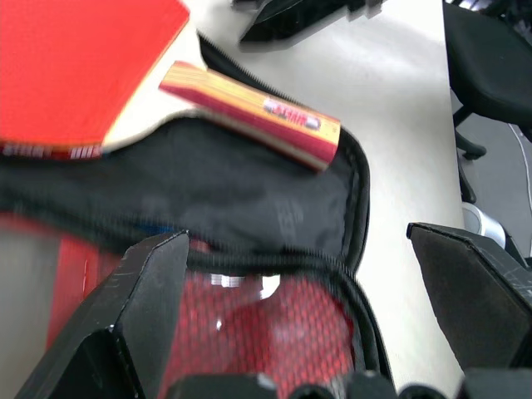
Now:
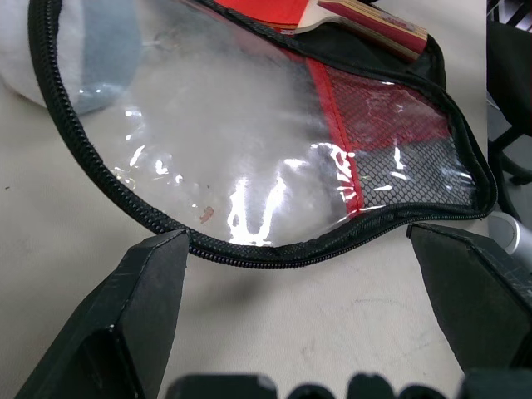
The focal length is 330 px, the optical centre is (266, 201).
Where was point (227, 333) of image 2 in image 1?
hidden
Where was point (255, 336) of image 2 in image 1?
hidden
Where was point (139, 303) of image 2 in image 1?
on the gripper
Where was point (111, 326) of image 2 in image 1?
on the gripper
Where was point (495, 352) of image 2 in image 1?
on the gripper
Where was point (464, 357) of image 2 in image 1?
on the gripper
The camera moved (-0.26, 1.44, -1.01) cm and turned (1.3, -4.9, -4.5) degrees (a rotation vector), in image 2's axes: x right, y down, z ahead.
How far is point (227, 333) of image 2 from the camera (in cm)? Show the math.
Same point in image 1: hidden, so can't triangulate
Depth ≈ 13.2 cm
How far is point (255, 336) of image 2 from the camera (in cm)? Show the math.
Same point in image 1: hidden, so can't triangulate
Depth ≈ 13.5 cm
